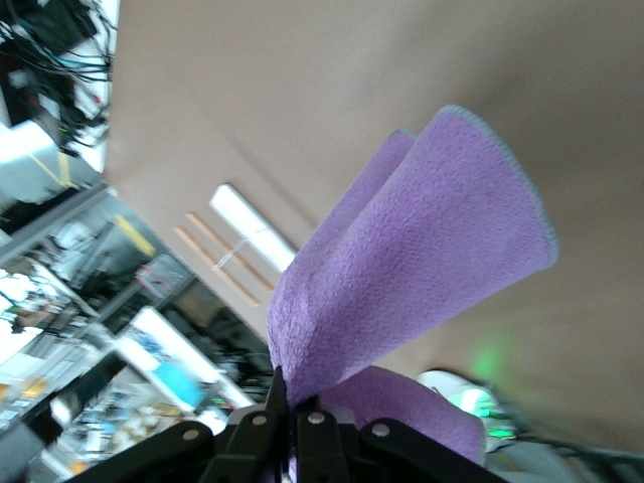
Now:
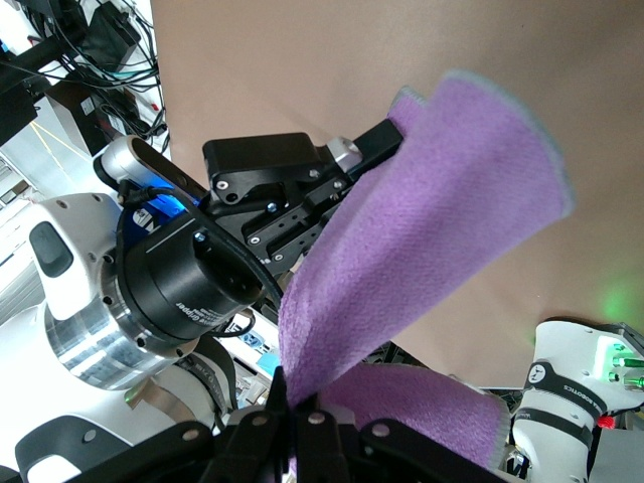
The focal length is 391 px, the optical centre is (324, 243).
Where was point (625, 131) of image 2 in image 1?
hidden
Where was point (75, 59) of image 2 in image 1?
[17, 31]
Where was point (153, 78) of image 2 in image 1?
[103, 74]
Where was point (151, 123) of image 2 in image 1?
[89, 113]
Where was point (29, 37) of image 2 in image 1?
out of view
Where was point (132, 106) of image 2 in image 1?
[70, 91]
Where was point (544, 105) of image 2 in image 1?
hidden
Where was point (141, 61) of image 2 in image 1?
[94, 55]
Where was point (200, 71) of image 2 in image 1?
[156, 84]
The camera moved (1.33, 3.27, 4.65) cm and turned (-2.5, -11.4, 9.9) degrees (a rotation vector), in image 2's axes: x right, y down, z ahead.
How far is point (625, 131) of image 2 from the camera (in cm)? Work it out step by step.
In image 1: hidden, so can't triangulate
Depth ≈ 40.3 cm
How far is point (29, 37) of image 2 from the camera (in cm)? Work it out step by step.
In image 1: out of view, so can't triangulate
Depth ≈ 91.9 cm
